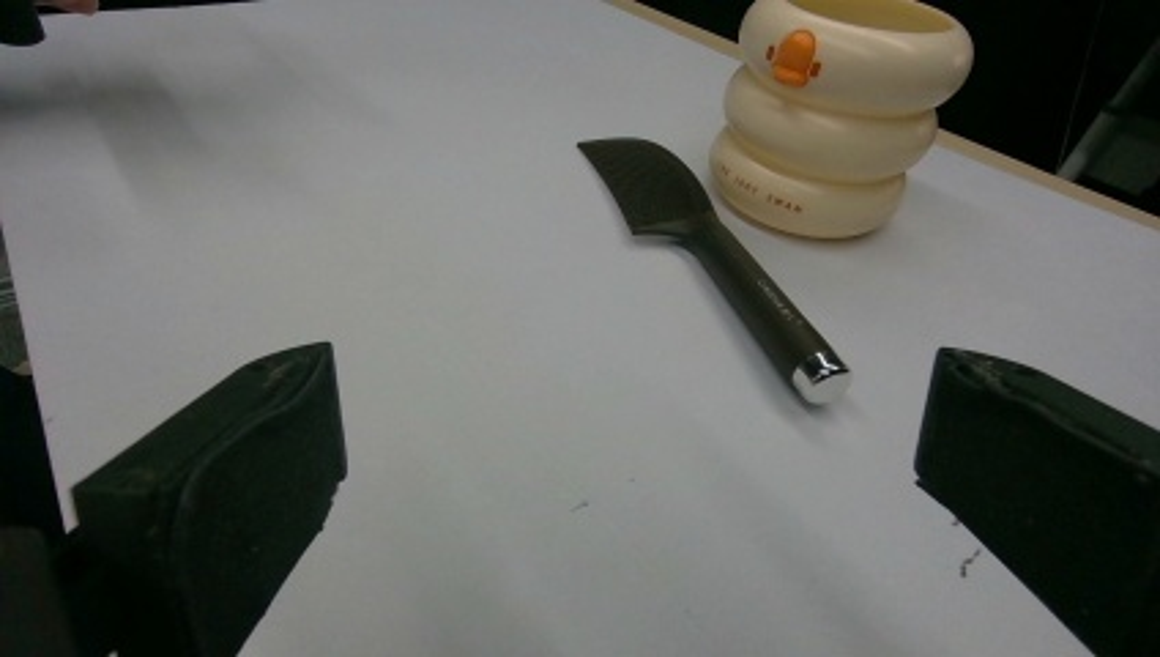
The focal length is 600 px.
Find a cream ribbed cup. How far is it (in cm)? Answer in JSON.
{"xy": [835, 110], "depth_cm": 25.9}
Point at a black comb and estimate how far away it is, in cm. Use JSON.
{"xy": [712, 247], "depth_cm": 26.7}
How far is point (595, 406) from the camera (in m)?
0.211
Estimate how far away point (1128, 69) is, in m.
1.266
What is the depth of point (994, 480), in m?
0.074
